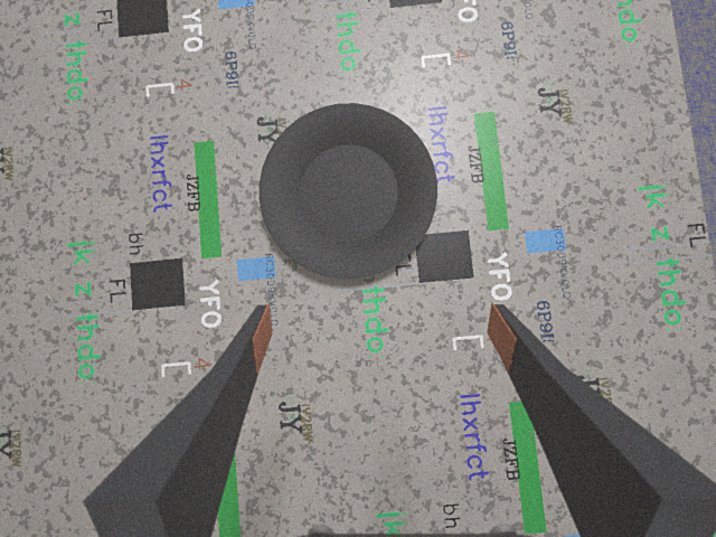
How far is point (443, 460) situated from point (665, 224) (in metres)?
0.325

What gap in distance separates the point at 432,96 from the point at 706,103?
1488mm

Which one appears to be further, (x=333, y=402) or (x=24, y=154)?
(x=24, y=154)

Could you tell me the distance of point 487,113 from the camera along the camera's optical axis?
0.404 metres

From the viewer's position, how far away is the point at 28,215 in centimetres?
40.9

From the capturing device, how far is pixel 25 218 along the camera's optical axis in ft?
1.341

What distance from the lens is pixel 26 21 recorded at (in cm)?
42.5

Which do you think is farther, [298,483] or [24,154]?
[24,154]

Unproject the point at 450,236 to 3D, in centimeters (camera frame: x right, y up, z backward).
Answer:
(9.4, 3.3, -39.5)

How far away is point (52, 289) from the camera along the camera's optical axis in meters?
0.403

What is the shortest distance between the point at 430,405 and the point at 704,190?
1.478 meters

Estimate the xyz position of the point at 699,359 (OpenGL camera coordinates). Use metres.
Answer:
(0.336, -0.090, -0.380)

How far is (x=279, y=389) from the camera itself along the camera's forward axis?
38.9cm

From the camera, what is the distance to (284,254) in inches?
15.69

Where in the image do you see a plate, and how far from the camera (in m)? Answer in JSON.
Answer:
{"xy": [348, 190], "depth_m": 0.398}

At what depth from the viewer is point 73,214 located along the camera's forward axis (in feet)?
1.338

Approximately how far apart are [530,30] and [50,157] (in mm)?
528
